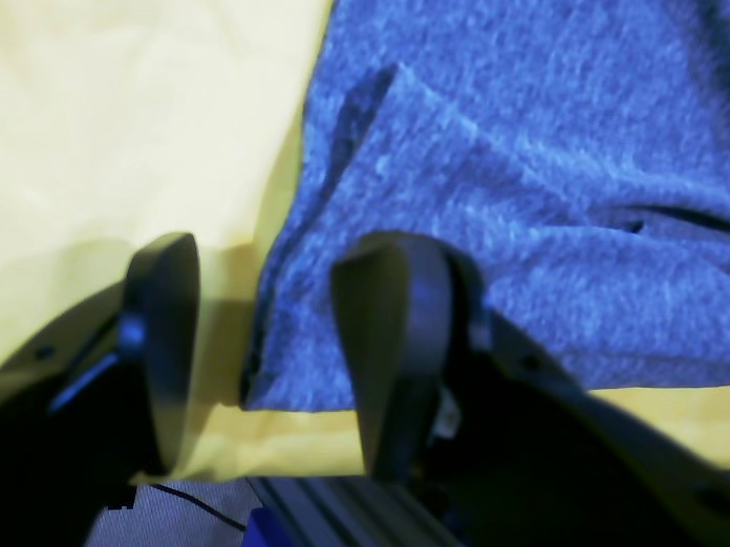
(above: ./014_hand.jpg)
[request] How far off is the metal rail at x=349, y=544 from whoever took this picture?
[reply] The metal rail at x=349, y=544 sits about 395 millimetres away.
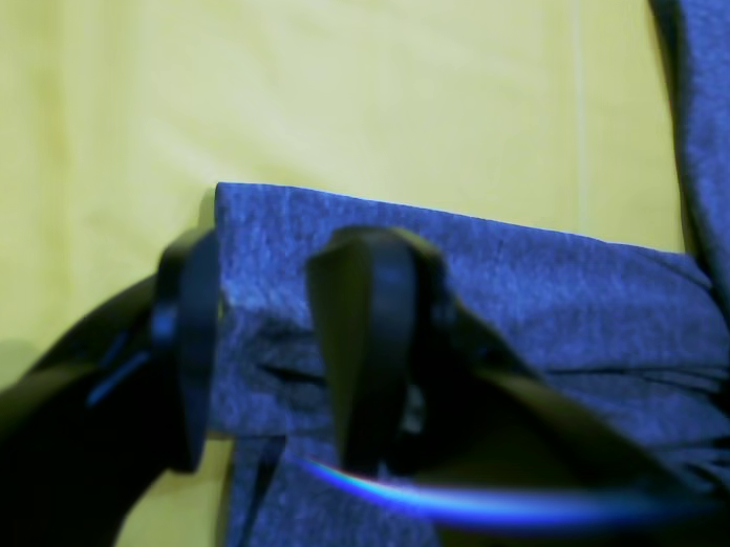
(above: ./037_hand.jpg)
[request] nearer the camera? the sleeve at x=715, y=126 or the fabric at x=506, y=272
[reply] I'd say the fabric.
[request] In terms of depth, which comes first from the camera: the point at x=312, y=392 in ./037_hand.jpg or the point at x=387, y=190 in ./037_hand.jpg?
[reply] It looks like the point at x=312, y=392 in ./037_hand.jpg is nearer.
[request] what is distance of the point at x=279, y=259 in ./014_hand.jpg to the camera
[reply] Around 150 millimetres.
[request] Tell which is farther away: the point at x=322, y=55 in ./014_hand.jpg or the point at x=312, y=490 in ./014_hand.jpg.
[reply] The point at x=312, y=490 in ./014_hand.jpg is more distant.
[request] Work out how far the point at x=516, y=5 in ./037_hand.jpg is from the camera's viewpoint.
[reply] The camera is 289 millimetres from the point at x=516, y=5 in ./037_hand.jpg.
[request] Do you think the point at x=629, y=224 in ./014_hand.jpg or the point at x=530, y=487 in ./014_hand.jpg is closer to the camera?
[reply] The point at x=530, y=487 in ./014_hand.jpg is in front.
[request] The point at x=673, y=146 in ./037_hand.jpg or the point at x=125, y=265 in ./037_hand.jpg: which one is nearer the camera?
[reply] The point at x=125, y=265 in ./037_hand.jpg is nearer the lens.
